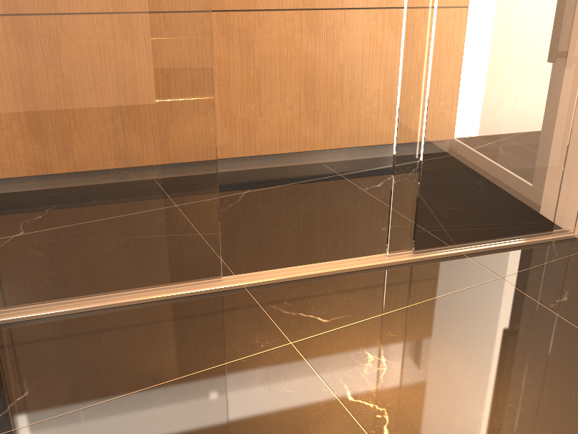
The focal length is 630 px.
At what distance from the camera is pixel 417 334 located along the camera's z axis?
2.32 m

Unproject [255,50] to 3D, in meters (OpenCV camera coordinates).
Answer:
(-0.18, -0.92, 3.49)

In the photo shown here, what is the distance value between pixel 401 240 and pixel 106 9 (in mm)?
1523

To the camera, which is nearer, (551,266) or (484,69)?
(484,69)

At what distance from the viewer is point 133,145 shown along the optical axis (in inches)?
90.0

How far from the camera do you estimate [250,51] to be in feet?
11.4

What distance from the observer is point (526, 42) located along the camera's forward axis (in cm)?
252

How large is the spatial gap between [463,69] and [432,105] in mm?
186

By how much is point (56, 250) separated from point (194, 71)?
828mm

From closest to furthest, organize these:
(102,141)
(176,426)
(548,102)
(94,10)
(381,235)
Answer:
(176,426)
(94,10)
(102,141)
(548,102)
(381,235)

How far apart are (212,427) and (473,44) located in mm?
1707

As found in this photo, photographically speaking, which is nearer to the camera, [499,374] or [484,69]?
[499,374]

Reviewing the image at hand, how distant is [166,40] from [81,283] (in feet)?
3.19

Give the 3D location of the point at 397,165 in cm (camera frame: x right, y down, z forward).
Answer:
(45, -21, 263)

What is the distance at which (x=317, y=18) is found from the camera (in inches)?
138

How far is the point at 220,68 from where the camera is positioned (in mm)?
3476

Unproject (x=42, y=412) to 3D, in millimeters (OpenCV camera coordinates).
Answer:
(-742, 589, 1972)

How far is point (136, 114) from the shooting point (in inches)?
88.4

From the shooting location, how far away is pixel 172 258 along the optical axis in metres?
2.52

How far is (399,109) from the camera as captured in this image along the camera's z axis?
2.52 m

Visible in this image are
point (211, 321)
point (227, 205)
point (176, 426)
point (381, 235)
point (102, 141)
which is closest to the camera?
point (176, 426)

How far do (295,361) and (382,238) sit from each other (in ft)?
3.32

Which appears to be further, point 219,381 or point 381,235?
point 381,235
